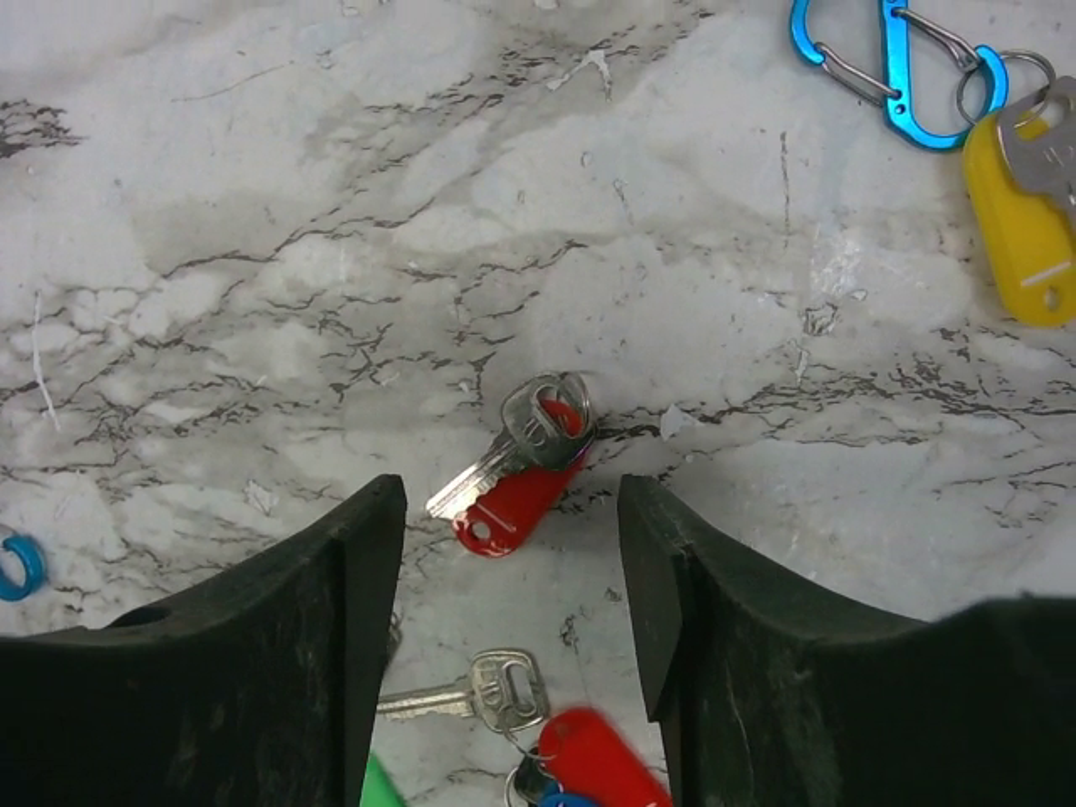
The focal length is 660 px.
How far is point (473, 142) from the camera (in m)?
0.169
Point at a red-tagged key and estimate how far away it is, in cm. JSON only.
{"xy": [592, 760], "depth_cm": 18.4}
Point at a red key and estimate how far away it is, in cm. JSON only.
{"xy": [506, 513], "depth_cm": 18.0}
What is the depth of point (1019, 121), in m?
0.140
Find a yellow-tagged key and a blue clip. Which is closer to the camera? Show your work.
Yellow-tagged key: pixel (1029, 239), depth ≈ 14.2 cm
Blue clip: pixel (24, 547), depth ≈ 21.1 cm
Depths: 14.2 < 21.1
Closer to the camera: yellow-tagged key
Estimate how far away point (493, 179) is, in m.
0.169
